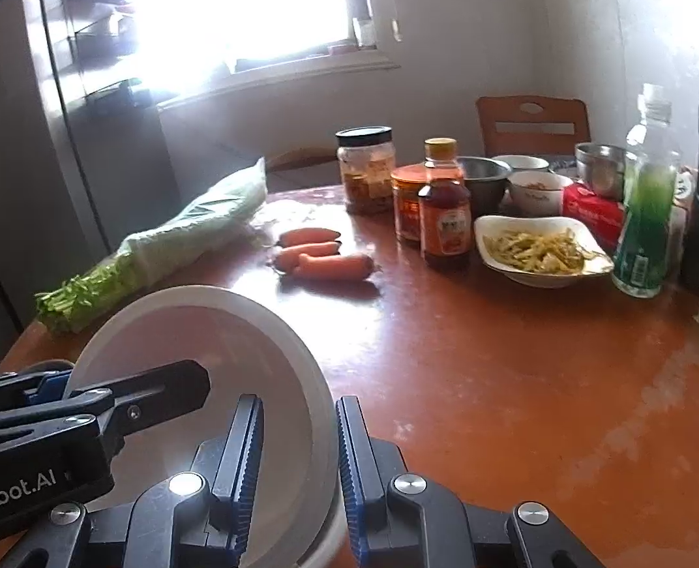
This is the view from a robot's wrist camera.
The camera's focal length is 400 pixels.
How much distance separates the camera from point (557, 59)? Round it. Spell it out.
one hundred nineteen centimetres
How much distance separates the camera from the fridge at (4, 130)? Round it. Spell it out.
seventy-two centimetres
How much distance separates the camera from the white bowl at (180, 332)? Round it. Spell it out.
fifteen centimetres
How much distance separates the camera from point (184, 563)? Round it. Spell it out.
six centimetres
